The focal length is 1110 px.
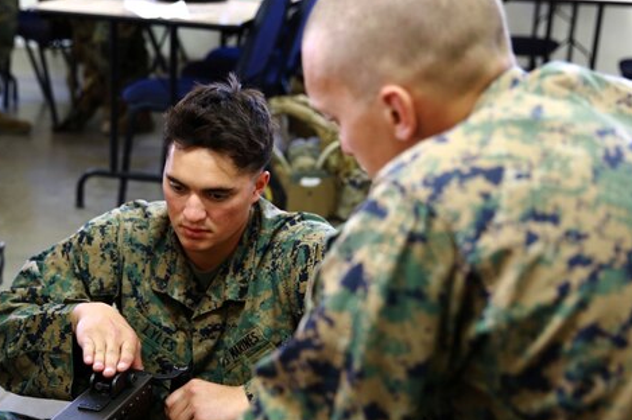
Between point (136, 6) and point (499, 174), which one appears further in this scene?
point (136, 6)

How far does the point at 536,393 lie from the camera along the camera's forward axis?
1.01 meters

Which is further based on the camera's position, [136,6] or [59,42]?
[59,42]

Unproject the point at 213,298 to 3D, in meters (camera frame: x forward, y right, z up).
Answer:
(1.96, -0.18, -0.16)

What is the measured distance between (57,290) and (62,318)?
10 centimetres

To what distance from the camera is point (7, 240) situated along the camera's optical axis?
3979 millimetres

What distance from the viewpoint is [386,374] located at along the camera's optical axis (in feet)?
3.21

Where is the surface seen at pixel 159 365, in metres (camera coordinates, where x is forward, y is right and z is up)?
(1.96, -0.28, -0.28)

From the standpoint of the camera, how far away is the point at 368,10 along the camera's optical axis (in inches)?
42.3

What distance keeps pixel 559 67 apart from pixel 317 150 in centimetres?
328

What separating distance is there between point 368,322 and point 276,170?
125 inches

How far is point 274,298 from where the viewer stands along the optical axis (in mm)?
1954

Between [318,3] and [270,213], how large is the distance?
0.93 meters

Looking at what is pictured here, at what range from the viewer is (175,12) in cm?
432

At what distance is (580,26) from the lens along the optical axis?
7.46m

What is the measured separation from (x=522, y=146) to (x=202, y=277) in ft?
3.53

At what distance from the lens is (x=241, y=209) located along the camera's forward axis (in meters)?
1.93

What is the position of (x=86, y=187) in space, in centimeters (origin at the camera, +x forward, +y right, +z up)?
(479, -100, 10)

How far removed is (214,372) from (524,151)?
3.59ft

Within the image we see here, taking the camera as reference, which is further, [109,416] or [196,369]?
[196,369]

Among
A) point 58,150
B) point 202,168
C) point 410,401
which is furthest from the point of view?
point 58,150

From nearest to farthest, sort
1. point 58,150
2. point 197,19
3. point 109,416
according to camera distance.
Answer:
point 109,416 → point 197,19 → point 58,150

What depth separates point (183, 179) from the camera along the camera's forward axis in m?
1.89
